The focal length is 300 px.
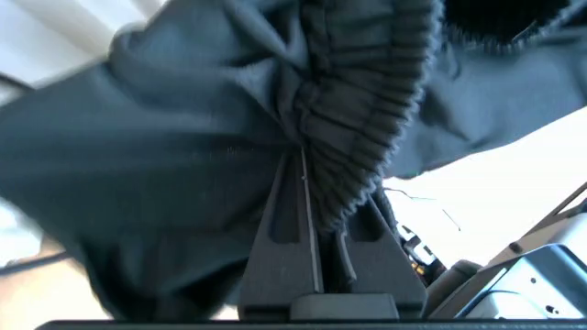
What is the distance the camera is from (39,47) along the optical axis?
1.929 ft

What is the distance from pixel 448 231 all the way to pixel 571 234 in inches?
25.15

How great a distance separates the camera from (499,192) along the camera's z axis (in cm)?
115.0

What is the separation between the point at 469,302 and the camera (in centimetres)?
32.1

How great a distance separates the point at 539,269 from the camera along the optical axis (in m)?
0.326

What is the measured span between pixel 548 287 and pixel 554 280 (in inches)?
0.45

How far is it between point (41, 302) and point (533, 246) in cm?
154.2

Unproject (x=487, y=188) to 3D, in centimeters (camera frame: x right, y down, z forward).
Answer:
(76.4, 8.6, 115.7)

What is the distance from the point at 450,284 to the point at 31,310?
1472 millimetres

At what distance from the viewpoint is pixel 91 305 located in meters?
1.132

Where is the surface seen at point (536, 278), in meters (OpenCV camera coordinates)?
(0.266, 0.122, 0.323)

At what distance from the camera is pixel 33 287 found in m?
1.159

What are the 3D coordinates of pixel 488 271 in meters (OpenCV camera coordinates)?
(0.229, 0.123, 0.346)

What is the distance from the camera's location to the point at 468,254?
3.048 ft

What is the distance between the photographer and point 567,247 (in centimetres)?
32.8

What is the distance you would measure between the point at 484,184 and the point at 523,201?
154 mm

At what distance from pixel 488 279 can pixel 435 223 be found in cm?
64.6

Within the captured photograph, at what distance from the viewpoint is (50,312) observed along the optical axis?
1.137 metres
